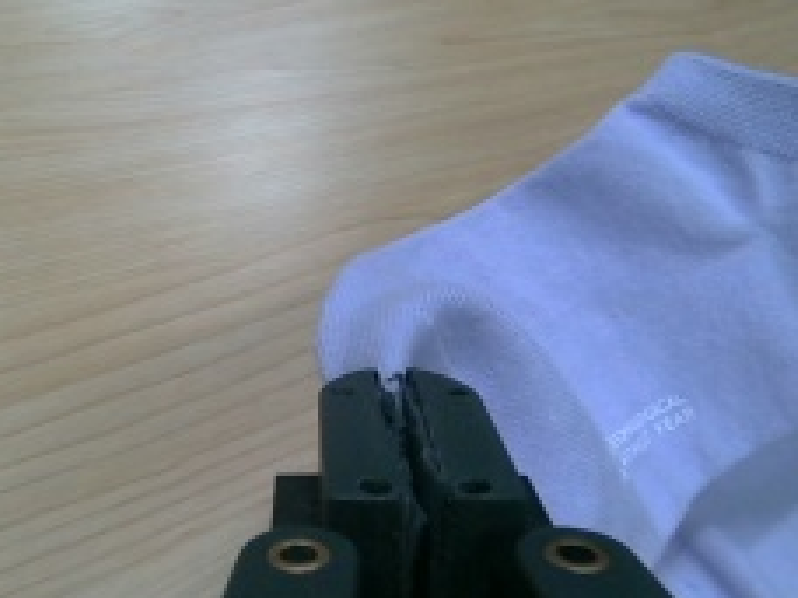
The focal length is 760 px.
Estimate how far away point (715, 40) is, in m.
0.402
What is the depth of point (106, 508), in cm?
18.3
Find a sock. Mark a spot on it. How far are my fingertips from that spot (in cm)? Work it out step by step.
Where the fingertips would meet: pixel (380, 442), depth ≈ 11.4 cm
Sock: pixel (694, 288), depth ≈ 16.6 cm
Ahead = object depth − fingertip depth = 16.6 − 11.4 = 5.2 cm
Right of the fingertips ≈ 7.4 cm
Down from the fingertips ≈ -3.0 cm
Total distance = √(ahead² + right² + down²) = √(5.2² + 7.4² + (-3.0)²) = 9.5 cm
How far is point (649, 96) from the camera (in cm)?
17.6
